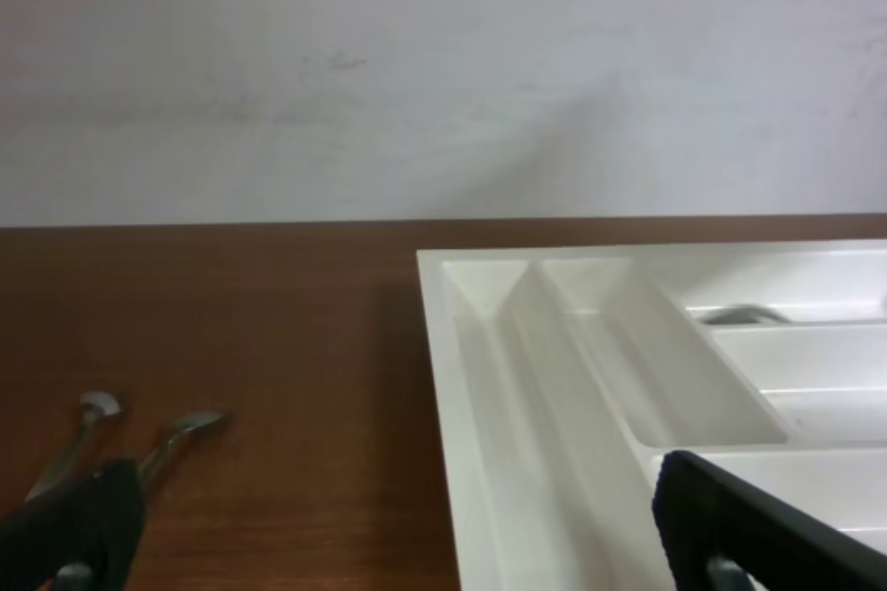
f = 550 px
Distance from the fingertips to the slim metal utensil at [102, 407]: 32.4 cm.
